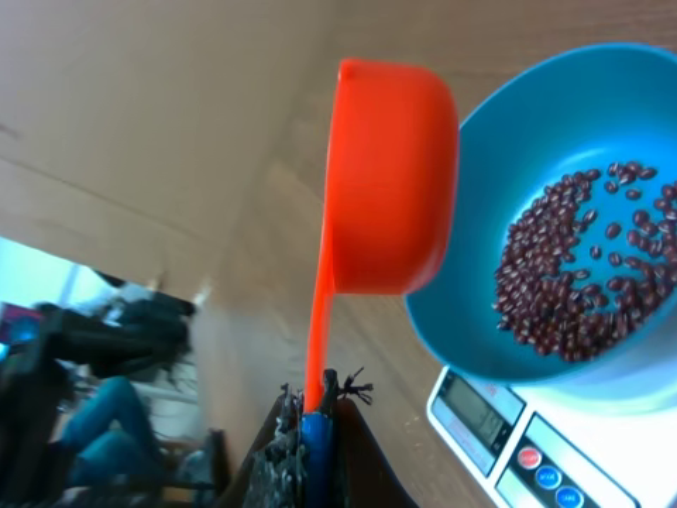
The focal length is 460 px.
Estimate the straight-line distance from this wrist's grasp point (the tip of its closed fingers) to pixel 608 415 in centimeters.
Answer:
19.7

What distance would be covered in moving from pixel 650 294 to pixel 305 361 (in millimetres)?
394

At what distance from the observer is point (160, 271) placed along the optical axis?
972 mm

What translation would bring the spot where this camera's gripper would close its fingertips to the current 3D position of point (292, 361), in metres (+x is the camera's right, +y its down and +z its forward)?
(-0.055, 0.100, 0.476)

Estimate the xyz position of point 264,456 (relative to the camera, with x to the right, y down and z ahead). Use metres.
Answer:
(-0.011, 0.030, 0.067)

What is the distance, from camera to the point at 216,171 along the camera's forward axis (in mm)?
938

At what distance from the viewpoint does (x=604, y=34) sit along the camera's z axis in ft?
1.148

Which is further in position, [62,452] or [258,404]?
[258,404]

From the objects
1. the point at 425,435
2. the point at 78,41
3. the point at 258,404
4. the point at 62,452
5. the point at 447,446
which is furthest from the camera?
the point at 78,41

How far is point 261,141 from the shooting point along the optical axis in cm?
94.8

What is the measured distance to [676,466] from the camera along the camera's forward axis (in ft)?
0.663

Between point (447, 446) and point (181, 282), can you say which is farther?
point (181, 282)

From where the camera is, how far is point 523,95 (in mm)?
255

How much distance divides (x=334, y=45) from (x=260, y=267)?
46.0cm

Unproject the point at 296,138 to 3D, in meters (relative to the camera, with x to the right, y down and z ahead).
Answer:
(-0.079, -0.218, 0.869)

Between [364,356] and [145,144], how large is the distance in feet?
2.140

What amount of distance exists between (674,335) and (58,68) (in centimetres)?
91.9

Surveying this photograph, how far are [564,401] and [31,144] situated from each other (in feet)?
2.994

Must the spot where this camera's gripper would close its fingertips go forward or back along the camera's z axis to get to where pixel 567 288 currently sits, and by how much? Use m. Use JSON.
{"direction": "forward", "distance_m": 0.155}

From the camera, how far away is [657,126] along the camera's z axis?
224mm

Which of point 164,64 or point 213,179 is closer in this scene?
point 164,64

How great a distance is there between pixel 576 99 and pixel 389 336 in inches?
10.20

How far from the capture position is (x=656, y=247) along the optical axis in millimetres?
219

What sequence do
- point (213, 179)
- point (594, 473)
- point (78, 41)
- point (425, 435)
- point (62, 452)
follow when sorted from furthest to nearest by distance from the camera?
point (213, 179), point (78, 41), point (425, 435), point (62, 452), point (594, 473)

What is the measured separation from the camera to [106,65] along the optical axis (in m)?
0.793

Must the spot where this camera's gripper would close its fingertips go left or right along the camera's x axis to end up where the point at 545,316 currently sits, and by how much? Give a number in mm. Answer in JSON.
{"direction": "right", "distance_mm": 115}

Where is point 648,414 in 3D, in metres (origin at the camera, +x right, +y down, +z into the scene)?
(0.145, 0.075, 0.216)
